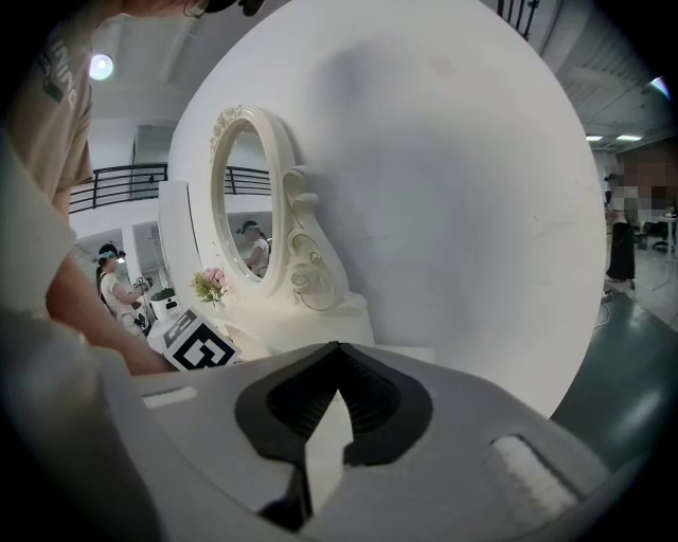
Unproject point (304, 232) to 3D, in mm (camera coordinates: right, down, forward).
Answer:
(-70, -72, 313)

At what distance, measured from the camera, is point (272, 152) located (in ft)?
0.977

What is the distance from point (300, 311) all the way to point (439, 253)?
1.118 ft

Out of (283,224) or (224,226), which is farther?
(224,226)

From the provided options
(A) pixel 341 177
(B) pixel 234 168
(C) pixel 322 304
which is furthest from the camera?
(B) pixel 234 168

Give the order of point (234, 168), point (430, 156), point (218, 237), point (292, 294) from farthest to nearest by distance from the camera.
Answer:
point (218, 237)
point (234, 168)
point (292, 294)
point (430, 156)

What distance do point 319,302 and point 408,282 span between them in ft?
0.626

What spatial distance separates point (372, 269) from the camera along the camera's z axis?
323 mm

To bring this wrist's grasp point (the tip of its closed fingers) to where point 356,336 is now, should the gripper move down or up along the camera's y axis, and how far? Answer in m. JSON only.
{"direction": "down", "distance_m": 0.069}

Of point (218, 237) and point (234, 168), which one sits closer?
point (234, 168)

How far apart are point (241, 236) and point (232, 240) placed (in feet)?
0.259

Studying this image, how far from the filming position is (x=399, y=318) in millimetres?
315

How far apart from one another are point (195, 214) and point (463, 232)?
4.793 ft

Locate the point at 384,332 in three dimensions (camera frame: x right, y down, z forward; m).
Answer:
(0.101, 0.147, 0.341)

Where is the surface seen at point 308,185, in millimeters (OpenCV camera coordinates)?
(-64, -171, 308)

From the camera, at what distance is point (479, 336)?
0.236 m

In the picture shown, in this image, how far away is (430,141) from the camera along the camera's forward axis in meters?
0.203

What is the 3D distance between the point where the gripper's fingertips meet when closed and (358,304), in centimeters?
20.8

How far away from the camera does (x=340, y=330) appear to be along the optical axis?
0.951 ft

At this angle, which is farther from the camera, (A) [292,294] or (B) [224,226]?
(B) [224,226]

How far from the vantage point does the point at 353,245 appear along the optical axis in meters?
0.331

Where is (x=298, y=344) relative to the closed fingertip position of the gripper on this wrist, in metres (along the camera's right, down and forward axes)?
(-0.069, 0.087, 0.166)

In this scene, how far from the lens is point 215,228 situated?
1.875 feet

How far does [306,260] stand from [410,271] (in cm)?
21.0

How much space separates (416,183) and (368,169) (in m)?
0.094

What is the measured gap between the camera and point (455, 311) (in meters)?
0.254

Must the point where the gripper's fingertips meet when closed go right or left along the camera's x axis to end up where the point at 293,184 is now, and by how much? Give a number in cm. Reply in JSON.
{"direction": "left", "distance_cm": 8.5}
